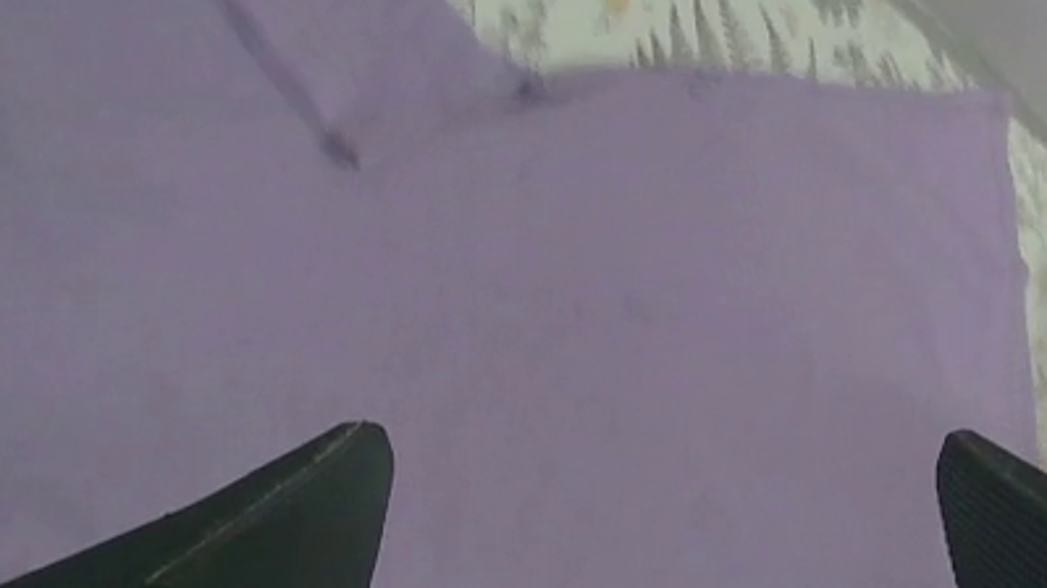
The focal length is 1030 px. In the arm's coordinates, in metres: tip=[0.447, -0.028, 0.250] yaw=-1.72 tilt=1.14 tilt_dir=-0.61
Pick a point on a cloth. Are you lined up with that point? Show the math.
Cloth: pixel (203, 198)
Spot straight below the gripper: (131, 414)
Error right in the image ≈ 0.018 m
Error up in the image ≈ 0.069 m
Image right, in the arm's axes = (cos(yaw), sin(yaw)) = (cos(-1.72), sin(-1.72)) = (-0.149, -0.989)
Image up, in the arm's axes = (-sin(yaw), cos(yaw)) = (0.989, -0.149)
Move = error right × image right + error up × image up = 0.018 × (-0.149, -0.989) + 0.069 × (0.989, -0.149) = (0.066, -0.028) m
New position = tip + move = (0.447, -0.028) + (0.066, -0.028) = (0.513, -0.056) m
Length of the move = √(0.066² + (-0.028)²) = 0.072 m
Lined up (within 0.02 m)? 0.072 ≥ 0.02, so no
